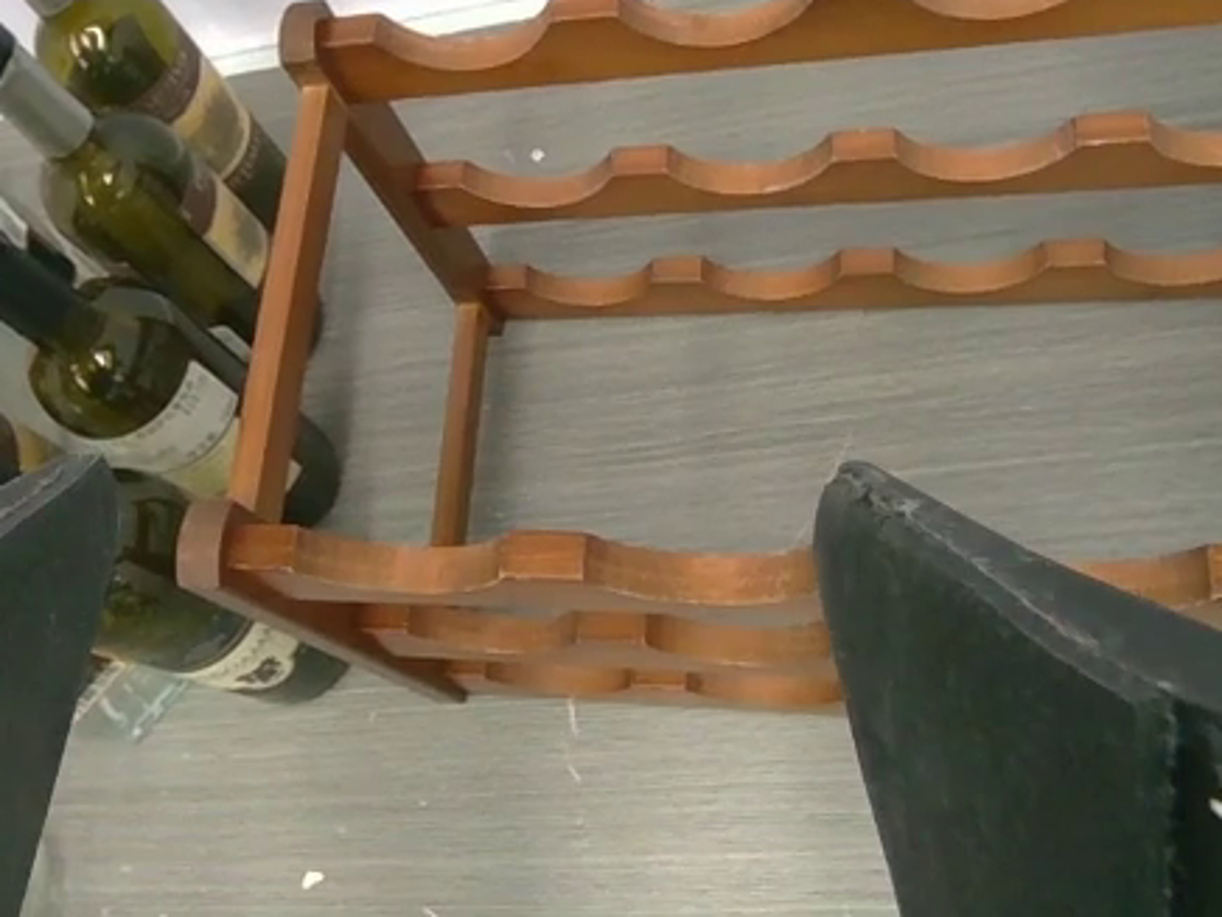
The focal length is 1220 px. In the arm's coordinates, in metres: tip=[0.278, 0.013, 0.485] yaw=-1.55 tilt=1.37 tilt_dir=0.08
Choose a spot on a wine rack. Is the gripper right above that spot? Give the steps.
Wine rack: at (696, 604)
Spot straight below the gripper: (759, 835)
Gap right in the picture ≈ 0.005 m, ignoring height (the point only appears left of the landing spot because of the viewpoint)
Gap up in the picture ≈ 0.043 m
Picture right, in the arm's axes = (cos(yaw), sin(yaw)) = (cos(-1.55), sin(-1.55)) = (0.021, -1.000)
Picture up, in the arm's axes = (-sin(yaw), cos(yaw)) = (1.000, 0.021)
Move = gap right × picture right + gap up × picture up = 0.005 × (0.021, -1.000) + 0.043 × (1.000, 0.021) = (0.043, -0.004) m
New position = tip + move = (0.278, 0.013) + (0.043, -0.004) = (0.321, 0.009) m
Length of the move = √(0.043² + (-0.004)²) = 0.043 m
Lined up (within 0.02 m)? 0.043 ≥ 0.02, so no
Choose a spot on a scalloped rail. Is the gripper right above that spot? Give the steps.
Scalloped rail: at (1116, 150)
Spot straight below the gripper: (759, 835)
Gap right in the picture ≈ 0.180 m
Gap up in the picture ≈ 0.233 m
Picture right, in the arm's axes = (cos(yaw), sin(yaw)) = (cos(-1.55), sin(-1.55)) = (0.021, -1.000)
Picture up, in the arm's axes = (-sin(yaw), cos(yaw)) = (1.000, 0.021)
Move = gap right × picture right + gap up × picture up = 0.180 × (0.021, -1.000) + 0.233 × (1.000, 0.021) = (0.237, -0.175) m
New position = tip + move = (0.278, 0.013) + (0.237, -0.175) = (0.515, -0.162) m
Length of the move = √(0.237² + (-0.175)²) = 0.295 m
Lined up (within 0.02 m)? 0.295 ≥ 0.02, so no
